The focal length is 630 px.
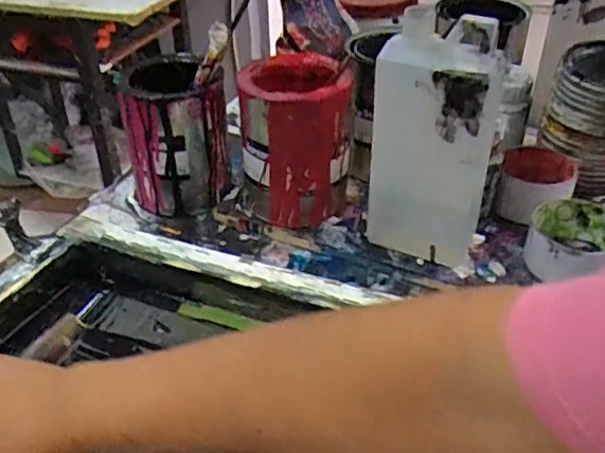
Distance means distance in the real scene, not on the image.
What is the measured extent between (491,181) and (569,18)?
0.792 ft

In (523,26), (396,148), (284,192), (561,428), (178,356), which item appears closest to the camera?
(561,428)

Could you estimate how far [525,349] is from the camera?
26.2cm

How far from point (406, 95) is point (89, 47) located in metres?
1.320

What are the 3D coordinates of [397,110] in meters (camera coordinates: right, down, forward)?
(0.079, -0.096, 0.521)

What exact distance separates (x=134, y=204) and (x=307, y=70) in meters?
0.249

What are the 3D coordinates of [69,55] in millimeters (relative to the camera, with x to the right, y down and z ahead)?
(-599, -440, 1615)

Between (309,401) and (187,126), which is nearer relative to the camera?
(309,401)

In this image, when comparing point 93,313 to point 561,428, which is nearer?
point 561,428

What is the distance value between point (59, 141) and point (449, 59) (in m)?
1.797

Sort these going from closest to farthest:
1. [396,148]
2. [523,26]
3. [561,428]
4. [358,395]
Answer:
1. [561,428]
2. [358,395]
3. [396,148]
4. [523,26]

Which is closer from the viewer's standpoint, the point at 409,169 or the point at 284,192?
the point at 409,169

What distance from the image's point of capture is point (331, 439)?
303 mm

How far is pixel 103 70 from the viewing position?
1678 mm

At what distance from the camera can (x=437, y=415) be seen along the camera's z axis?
0.280 meters

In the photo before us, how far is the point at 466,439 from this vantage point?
0.279 meters

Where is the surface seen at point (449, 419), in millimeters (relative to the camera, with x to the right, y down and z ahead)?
(65, 86, 278)

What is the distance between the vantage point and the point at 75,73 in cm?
162.4

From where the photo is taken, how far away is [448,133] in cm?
51.2

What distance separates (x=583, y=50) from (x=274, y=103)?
1.156 ft

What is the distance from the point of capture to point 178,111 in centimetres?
61.2

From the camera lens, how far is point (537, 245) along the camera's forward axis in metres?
0.580

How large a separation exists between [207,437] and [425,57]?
328 millimetres
